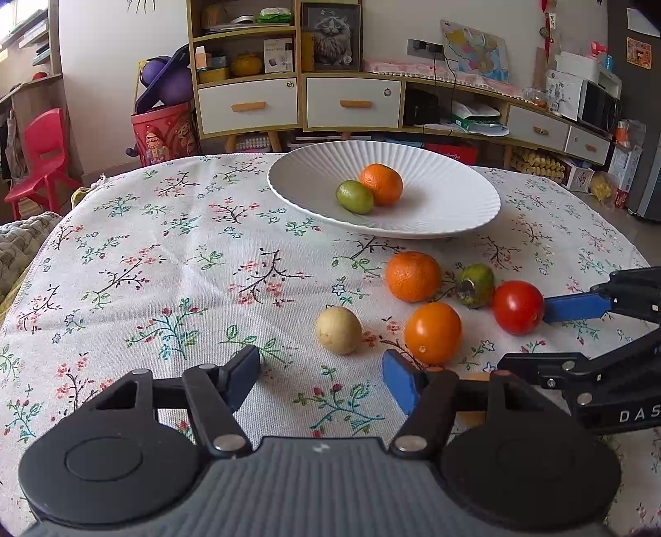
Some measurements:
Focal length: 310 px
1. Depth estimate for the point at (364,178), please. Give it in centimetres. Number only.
27
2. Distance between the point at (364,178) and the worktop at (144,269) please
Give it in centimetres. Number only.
21
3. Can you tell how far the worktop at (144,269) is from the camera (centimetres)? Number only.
22
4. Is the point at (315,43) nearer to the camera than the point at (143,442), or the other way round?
point at (143,442)
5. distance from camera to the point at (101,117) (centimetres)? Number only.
106
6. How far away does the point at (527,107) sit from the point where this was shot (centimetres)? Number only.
104
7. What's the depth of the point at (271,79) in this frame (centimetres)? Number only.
92
